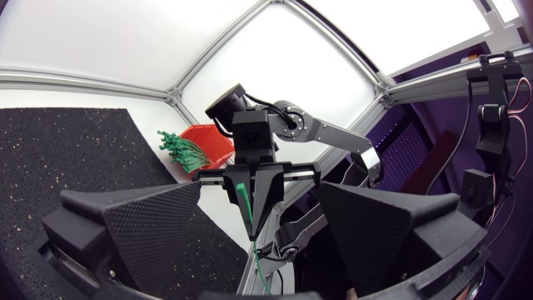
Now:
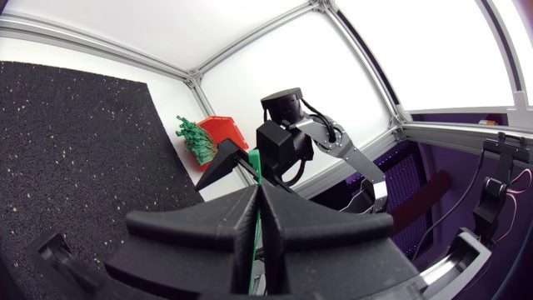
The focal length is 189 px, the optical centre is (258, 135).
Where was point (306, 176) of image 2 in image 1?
hidden
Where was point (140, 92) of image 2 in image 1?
[121, 117]
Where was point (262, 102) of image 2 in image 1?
moved
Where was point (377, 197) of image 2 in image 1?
[369, 166]
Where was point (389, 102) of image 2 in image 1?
[368, 72]
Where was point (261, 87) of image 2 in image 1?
hidden
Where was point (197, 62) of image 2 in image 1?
[174, 80]
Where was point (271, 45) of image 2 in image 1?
[240, 46]
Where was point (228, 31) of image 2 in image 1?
[195, 43]
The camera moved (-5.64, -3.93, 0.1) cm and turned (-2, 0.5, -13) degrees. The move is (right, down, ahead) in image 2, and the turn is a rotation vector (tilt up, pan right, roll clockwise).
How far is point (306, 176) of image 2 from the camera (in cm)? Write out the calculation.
Same point in image 1: hidden, so can't triangulate
Estimated depth ~ 82.7 cm
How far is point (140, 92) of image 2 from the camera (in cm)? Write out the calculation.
Same point in image 1: (121, 117)
Lens distortion: too large to triangulate
Estimated depth ~ 45.0 cm
